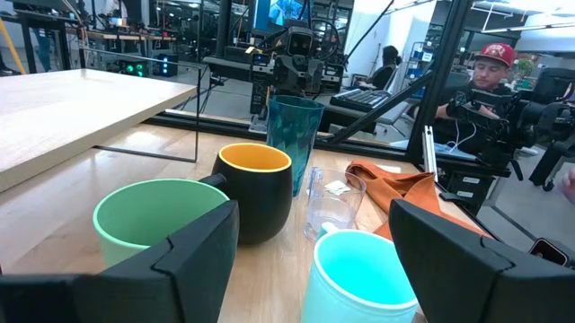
Teleop here — fingers closer to the black mug located at x=252, y=161 or the light blue mug located at x=346, y=299?
(A) the black mug (B) the light blue mug
Answer: B
how far do I still have to push forward to be even with the green cup located at x=153, y=206
(A) 16.3 in (B) 8.1 in (C) 4.0 in
Answer: C
Operator question: is the green cup located at x=153, y=206 to the gripper's left in this view?
(A) Yes (B) No
Answer: A
